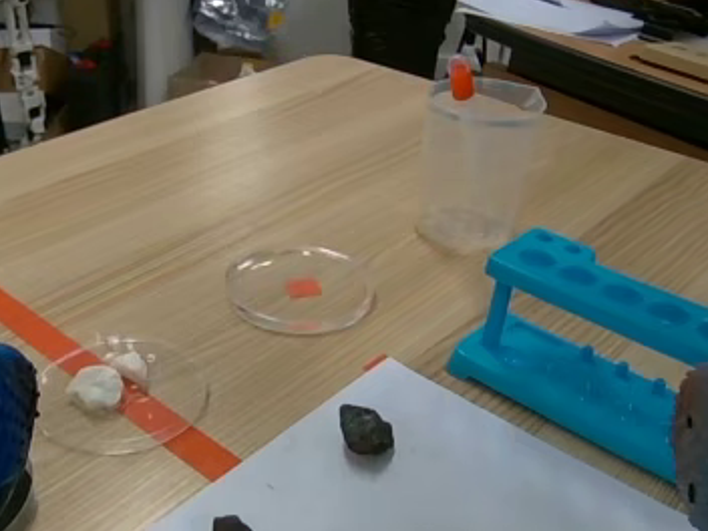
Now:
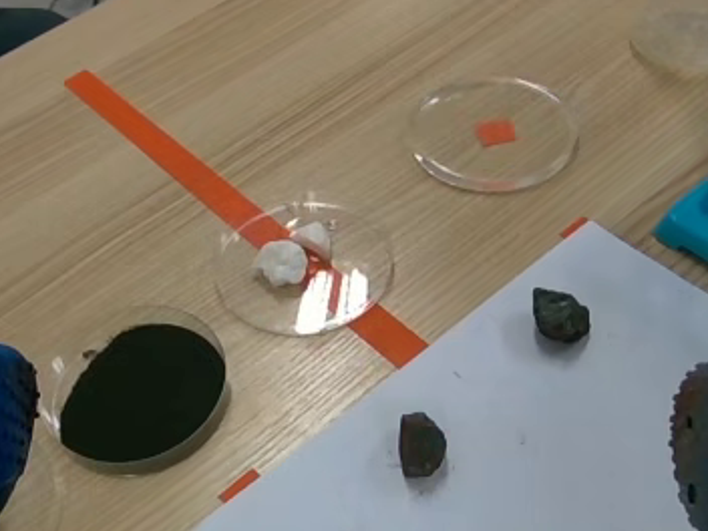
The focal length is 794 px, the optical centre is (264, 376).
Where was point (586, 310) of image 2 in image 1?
[388, 426]
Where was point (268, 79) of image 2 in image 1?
[94, 242]
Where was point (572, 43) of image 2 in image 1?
[367, 226]
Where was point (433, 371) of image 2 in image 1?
[246, 482]
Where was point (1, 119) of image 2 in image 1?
out of view
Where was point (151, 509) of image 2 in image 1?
out of view
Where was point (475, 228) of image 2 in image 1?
[286, 362]
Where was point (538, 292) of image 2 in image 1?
[344, 408]
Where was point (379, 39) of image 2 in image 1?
[199, 216]
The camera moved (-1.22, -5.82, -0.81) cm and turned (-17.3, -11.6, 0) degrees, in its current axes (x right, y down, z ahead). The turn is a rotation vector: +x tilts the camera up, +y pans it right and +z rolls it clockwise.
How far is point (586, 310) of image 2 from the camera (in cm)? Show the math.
In image 1: (388, 426)
Lens distortion: small
Corrected for the turn = (388, 426) rotated by (17.3, 11.6, 0) degrees = (568, 178)
Shift in y = 178 - 310 = -132 px
Pixels from centre = 178 - 376 = -198 px
Depth = (focal length × move down - pixels from centre × move ahead) / shift = (794 × (-5.82) - (-198) × (-0.81)) / (-132) = (-4621.08 - 160.38) / (-132) = -4781.46 / (-132) = 36.2 cm
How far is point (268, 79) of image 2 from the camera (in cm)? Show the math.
In image 1: (94, 242)
Lens distortion: small
Corrected for the turn = (94, 242) rotated by (17.3, 11.6, 0) degrees = (250, -20)
Shift in y = -20 - 79 = -99 px
Pixels from centre = -20 - 376 = -396 px
Depth = (focal length × move down - pixels from centre × move ahead) / shift = (794 × (-5.82) - (-396) × (-0.81)) / (-99) = (-4621.08 - 320.76) / (-99) = -4941.84 / (-99) = 49.9 cm
